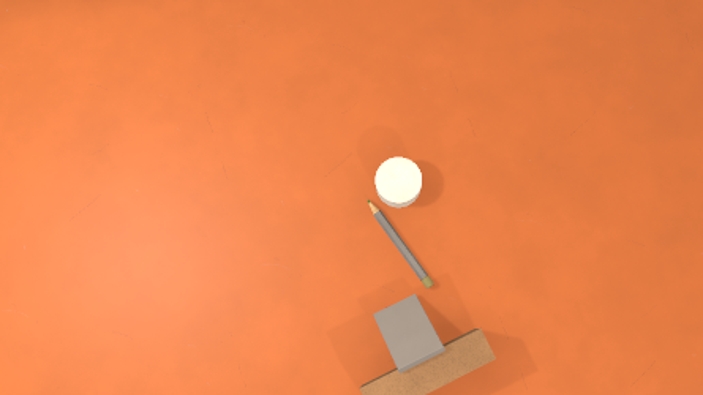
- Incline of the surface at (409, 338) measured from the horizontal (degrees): 39
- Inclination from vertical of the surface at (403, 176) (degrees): 90
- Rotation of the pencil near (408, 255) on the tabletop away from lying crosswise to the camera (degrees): 55
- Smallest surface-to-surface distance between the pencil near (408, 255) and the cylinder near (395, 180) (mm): 9
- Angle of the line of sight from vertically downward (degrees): 12
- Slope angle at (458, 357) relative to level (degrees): 0
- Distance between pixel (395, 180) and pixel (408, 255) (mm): 75
